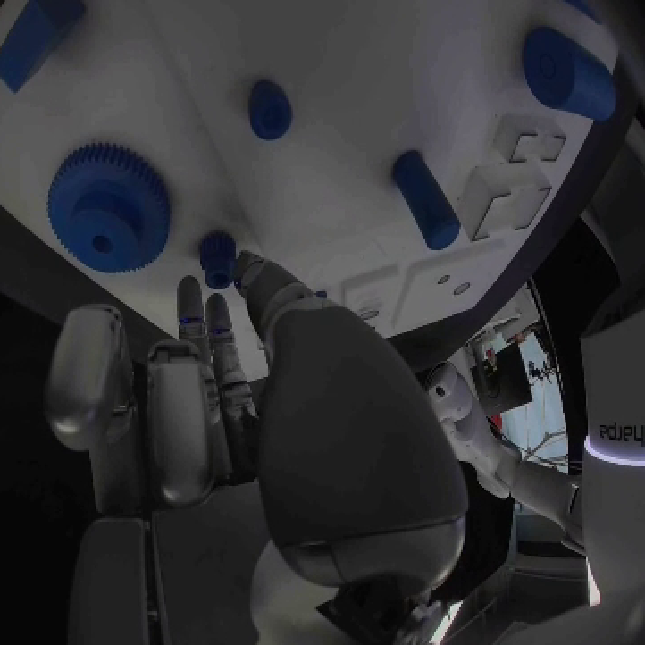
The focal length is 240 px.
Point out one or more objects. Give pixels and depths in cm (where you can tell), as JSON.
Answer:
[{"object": "slanted blue pin", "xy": [426, 199], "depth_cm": 9.5}, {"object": "larger blue cylinder", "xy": [570, 74]}, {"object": "blue block", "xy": [38, 34]}, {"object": "short blue stud", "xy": [267, 108], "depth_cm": 6.0}, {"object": "small blue gear", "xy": [217, 256], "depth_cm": 12.0}]

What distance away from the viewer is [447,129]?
0.320 ft

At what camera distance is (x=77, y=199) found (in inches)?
2.43

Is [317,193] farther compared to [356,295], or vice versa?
[356,295]

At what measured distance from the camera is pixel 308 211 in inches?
4.63

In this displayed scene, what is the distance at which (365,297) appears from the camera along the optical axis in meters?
0.221

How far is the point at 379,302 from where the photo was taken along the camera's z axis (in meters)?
0.239

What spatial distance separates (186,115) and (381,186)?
9.4cm

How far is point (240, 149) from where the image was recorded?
0.263 feet

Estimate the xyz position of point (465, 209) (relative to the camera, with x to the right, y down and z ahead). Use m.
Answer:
(0.107, -0.066, 0.158)

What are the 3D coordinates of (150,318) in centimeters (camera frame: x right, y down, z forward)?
(-13.7, -0.4, 16.1)

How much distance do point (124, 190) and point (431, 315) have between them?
0.339 meters

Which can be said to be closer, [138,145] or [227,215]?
[138,145]

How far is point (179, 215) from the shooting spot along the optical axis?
0.105 meters

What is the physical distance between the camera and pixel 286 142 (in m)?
0.085

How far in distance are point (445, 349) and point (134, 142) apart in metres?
0.631

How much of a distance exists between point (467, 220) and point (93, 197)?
223 millimetres

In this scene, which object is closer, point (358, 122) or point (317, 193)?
point (358, 122)
